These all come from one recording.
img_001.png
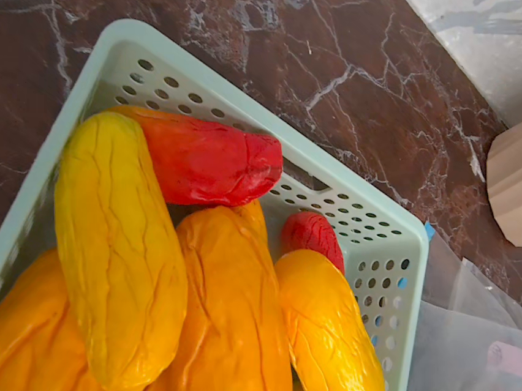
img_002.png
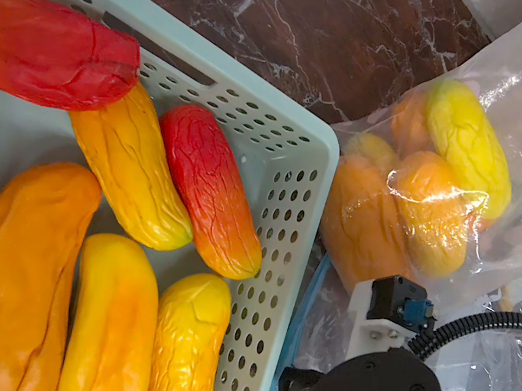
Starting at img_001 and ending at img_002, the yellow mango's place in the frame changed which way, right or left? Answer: right
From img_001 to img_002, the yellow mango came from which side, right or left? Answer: left
